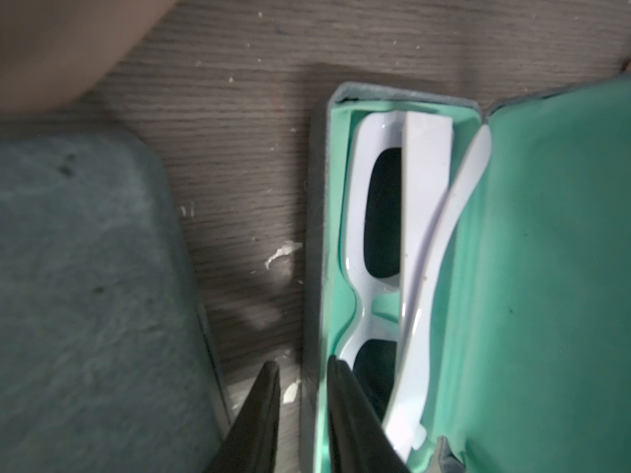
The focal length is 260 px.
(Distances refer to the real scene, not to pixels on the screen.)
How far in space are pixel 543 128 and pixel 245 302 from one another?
111 mm

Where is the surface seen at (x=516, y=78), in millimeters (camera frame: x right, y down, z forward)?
(92, -69, 126)

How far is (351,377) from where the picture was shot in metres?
0.084

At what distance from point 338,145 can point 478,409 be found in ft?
0.396

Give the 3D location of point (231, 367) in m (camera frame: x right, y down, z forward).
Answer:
(-0.033, 0.047, 0.101)

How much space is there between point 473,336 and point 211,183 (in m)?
0.119

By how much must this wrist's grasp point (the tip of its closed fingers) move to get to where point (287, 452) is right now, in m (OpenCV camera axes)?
(-0.007, 0.043, 0.024)

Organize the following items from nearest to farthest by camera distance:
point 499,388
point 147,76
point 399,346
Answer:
point 147,76
point 399,346
point 499,388

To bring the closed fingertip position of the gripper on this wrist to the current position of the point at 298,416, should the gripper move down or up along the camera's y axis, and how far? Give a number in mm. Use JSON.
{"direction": "down", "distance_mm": 27}

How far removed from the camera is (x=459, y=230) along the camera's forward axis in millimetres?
107

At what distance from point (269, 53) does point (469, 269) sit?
10.6cm

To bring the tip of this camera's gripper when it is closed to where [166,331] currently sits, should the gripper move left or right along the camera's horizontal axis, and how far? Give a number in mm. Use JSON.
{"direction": "left", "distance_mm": 26}

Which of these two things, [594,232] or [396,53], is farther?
[396,53]

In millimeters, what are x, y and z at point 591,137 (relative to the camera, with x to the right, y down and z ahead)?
(75, -26, 77)

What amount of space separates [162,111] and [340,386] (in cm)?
9.2

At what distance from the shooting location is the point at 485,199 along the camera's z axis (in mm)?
104

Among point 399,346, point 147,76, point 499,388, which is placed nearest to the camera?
point 147,76

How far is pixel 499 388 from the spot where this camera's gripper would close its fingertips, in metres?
0.081

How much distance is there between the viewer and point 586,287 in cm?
8.3

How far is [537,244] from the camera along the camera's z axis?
0.306ft

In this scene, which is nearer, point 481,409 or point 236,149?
point 236,149

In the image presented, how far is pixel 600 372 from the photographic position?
8.3 centimetres

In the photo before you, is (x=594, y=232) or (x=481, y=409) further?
(x=481, y=409)

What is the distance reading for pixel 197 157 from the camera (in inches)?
3.17

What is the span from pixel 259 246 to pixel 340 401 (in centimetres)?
5.2

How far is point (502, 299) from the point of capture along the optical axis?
0.348 feet

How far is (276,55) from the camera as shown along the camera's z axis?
0.083 metres
